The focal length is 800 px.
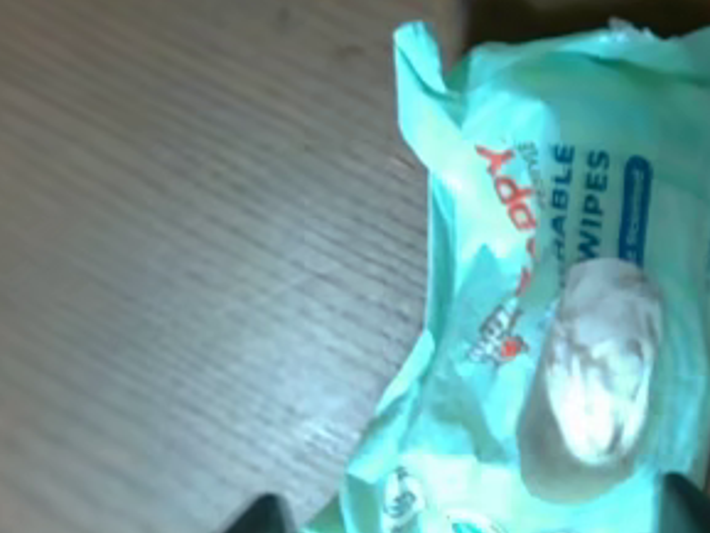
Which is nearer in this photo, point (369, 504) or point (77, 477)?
point (369, 504)

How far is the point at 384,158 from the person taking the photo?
167 millimetres

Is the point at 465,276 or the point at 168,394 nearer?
the point at 465,276

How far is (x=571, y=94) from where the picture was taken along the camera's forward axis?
122 millimetres

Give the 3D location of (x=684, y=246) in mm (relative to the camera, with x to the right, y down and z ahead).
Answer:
(53, -3, 122)

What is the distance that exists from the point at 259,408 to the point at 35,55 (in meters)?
0.094

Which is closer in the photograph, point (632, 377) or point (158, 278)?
point (632, 377)

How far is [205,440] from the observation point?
0.645 ft

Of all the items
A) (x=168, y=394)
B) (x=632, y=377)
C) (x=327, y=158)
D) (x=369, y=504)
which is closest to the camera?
(x=632, y=377)

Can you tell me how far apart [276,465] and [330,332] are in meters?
0.037

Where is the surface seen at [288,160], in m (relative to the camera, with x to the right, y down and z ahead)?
(-0.014, -0.023, 0.174)

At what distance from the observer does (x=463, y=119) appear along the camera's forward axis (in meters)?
0.128

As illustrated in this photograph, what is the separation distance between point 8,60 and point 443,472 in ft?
0.439

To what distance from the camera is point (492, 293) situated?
0.130 metres

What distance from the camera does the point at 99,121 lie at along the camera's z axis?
0.185 metres

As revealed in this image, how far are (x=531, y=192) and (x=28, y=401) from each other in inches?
5.72

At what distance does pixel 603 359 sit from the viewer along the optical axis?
119 millimetres

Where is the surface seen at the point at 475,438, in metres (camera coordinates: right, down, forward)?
(0.021, 0.029, 0.135)

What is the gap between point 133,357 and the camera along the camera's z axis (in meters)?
0.197

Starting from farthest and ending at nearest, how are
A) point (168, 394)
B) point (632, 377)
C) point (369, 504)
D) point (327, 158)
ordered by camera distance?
point (168, 394) → point (327, 158) → point (369, 504) → point (632, 377)

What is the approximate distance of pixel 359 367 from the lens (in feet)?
0.589

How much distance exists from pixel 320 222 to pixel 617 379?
7.8cm

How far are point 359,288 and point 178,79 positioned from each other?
60mm
